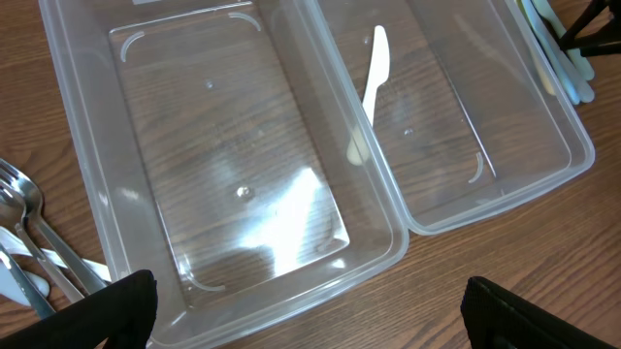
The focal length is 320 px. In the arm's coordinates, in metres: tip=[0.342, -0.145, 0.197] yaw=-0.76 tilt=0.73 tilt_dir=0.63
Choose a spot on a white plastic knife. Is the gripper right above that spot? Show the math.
White plastic knife: at (380, 56)
Going straight down, the gripper lands at: (274, 268)
Gap right in the image ≈ 0.111 m
Gap up in the image ≈ 0.233 m
Image right, in the arm's axes = (cos(yaw), sin(yaw)) = (cos(-0.76), sin(-0.76)) = (0.725, -0.689)
Image up, in the arm's axes = (-sin(yaw), cos(yaw)) = (0.689, 0.725)
Move = gap right × image right + gap up × image up = 0.111 × (0.725, -0.689) + 0.233 × (0.689, 0.725) = (0.241, 0.092) m
Target = tip + move = (0.342, -0.145) + (0.241, 0.092) = (0.583, -0.053) m
Length of the move = √(0.241² + 0.092²) = 0.258 m
Lined up (within 0.02 m)? 0.258 ≥ 0.02, so no
